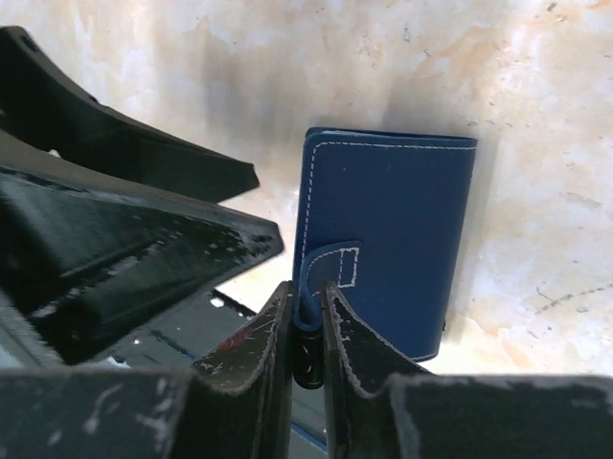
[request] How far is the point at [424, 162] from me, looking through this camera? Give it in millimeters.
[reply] The point at [424, 162] appears at a camera distance of 158mm.
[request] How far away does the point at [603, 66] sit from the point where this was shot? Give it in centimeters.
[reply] Along the camera's viewing axis, the point at [603, 66] is 14.4cm out.
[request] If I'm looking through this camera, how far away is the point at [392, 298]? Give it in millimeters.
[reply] The camera is separated from the point at [392, 298] by 176mm.
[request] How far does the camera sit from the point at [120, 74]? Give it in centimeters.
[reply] Along the camera's viewing axis, the point at [120, 74] is 26.7cm out.
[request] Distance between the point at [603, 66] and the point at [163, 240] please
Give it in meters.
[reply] The direct distance between the point at [603, 66] and the point at [163, 240] works out to 0.165m.
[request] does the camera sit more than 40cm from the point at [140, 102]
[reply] No
